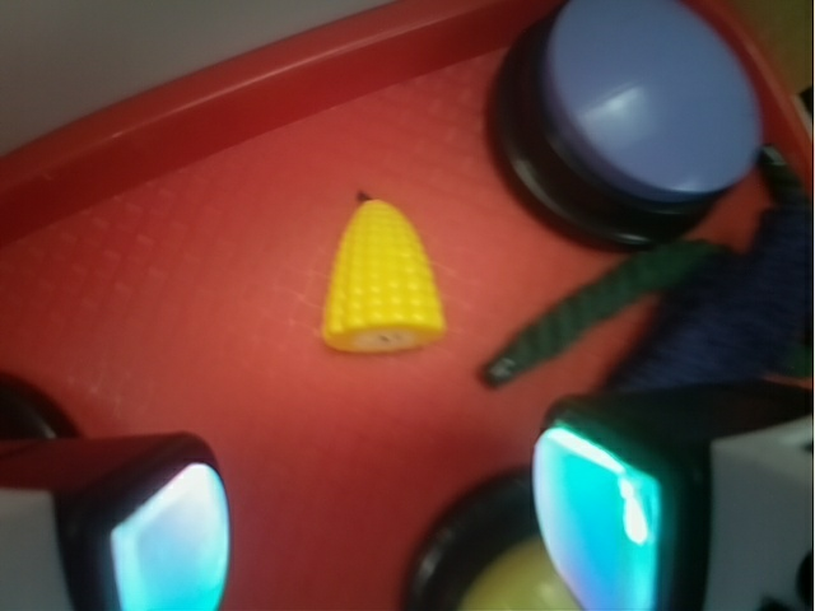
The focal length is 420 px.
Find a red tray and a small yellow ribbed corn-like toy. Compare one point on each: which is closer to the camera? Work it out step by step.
Red tray: pixel (171, 225), depth ≈ 13.1 cm
Small yellow ribbed corn-like toy: pixel (383, 306), depth ≈ 10.3 cm
Comparison: 10.3 < 13.1
Closer to the camera: small yellow ribbed corn-like toy
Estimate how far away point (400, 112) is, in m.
0.142
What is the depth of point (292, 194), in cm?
13.5
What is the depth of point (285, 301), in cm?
13.0
